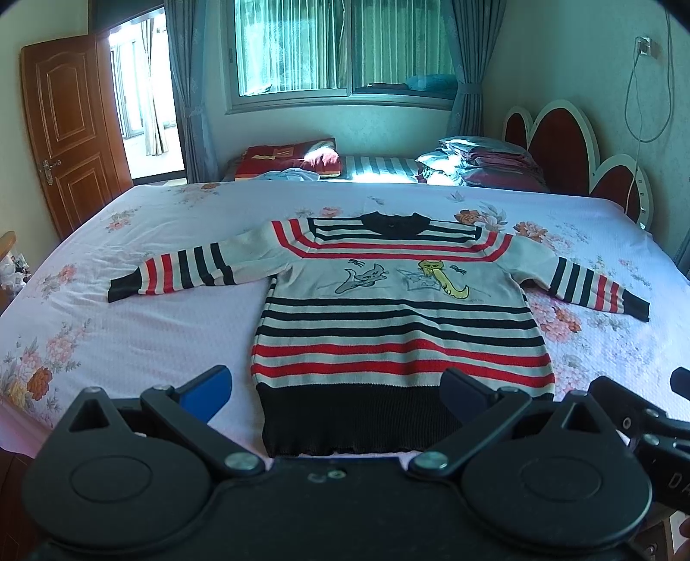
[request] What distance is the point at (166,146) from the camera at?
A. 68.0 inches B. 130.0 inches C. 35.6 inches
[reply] B
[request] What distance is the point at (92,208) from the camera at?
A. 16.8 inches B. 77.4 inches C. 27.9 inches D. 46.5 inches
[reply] B
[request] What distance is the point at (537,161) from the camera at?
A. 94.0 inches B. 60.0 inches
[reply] B
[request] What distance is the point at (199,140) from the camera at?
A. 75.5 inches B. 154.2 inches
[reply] A
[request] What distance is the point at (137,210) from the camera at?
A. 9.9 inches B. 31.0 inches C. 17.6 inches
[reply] B
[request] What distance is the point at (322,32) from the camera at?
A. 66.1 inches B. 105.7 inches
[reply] A
